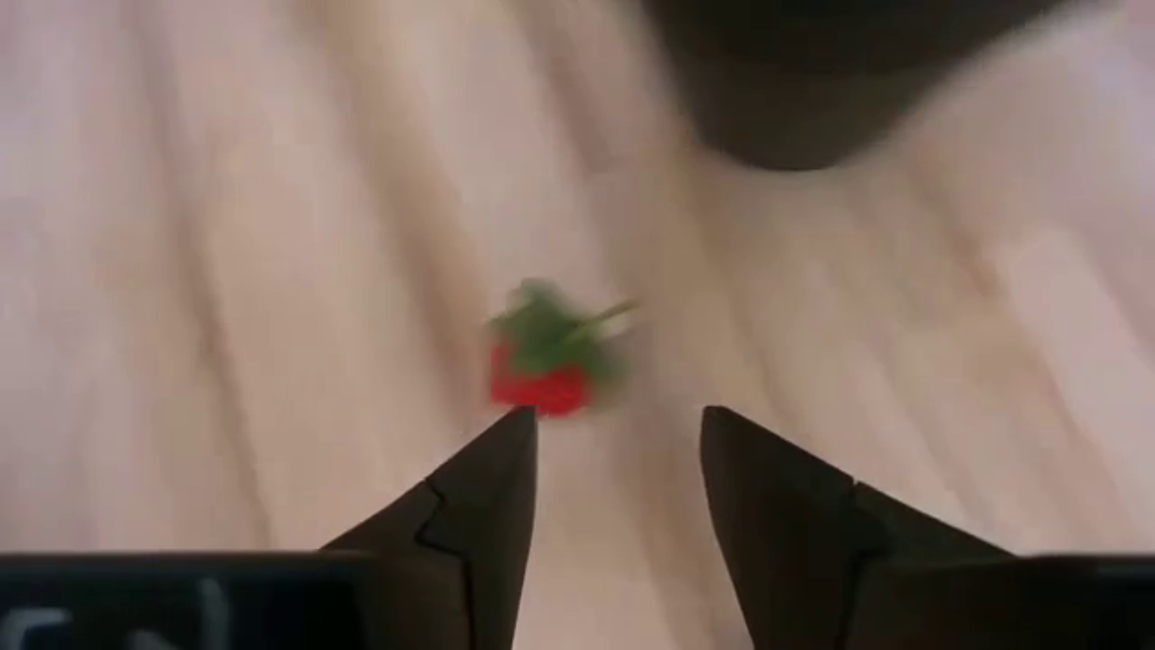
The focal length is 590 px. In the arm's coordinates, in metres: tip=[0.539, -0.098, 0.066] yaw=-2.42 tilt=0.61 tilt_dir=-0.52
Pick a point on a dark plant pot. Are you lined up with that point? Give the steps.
Dark plant pot: at (803, 73)
Going straight down, the gripper lands at: (658, 439)
Offset right in the picture ≈ 0.034 m
Offset up in the picture ≈ 0.063 m
Picture right, in the arm's axes = (cos(yaw), sin(yaw)) = (cos(-2.42), sin(-2.42)) = (-0.751, -0.661)
Picture up, in the arm's axes = (-sin(yaw), cos(yaw)) = (0.661, -0.751)
Move = offset right × picture right + offset up × picture up = 0.034 × (-0.751, -0.661) + 0.063 × (0.661, -0.751) = (0.016, -0.070) m
New position = tip + move = (0.539, -0.098) + (0.016, -0.070) = (0.555, -0.168) m
Length of the move = √(0.016² + (-0.070)²) = 0.072 m
Lined up (within 0.02 m)? 0.072 ≥ 0.02, so no
